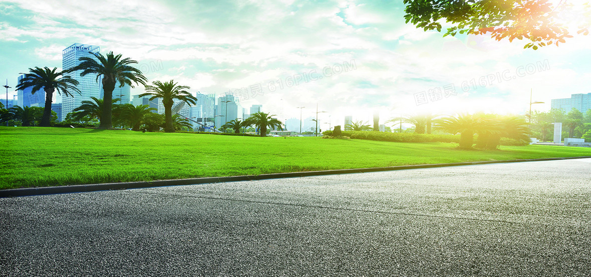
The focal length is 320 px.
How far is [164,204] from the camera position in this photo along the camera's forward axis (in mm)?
5715

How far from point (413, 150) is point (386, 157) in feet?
22.0

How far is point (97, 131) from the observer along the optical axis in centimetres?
3138

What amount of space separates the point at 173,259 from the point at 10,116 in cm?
7150

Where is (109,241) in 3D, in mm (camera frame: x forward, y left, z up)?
(3830, 2194, -1214)

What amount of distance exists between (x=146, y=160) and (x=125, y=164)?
1347 millimetres

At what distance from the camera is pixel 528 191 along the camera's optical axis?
7.55 metres

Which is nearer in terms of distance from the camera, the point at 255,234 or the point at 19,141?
the point at 255,234

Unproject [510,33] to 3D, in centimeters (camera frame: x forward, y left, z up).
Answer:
(788, -524, 255)

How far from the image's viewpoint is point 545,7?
7.38 meters

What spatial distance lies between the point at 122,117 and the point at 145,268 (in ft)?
171

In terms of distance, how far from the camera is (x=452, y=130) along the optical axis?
2522cm

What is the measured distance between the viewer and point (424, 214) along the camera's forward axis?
522 centimetres

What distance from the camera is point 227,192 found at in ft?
22.5

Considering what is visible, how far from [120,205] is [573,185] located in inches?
427

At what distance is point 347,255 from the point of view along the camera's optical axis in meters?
3.46

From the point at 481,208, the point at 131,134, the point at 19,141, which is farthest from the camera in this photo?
the point at 131,134

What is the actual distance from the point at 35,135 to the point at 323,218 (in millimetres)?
23828

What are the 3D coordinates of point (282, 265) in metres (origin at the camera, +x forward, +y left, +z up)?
(3.20, 0.13, -1.26)

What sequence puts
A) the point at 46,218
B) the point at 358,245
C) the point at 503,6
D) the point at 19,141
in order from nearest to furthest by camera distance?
the point at 358,245, the point at 46,218, the point at 503,6, the point at 19,141

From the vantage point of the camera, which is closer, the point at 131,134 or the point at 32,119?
the point at 131,134

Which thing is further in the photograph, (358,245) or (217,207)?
(217,207)

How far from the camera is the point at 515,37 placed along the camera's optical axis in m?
7.89
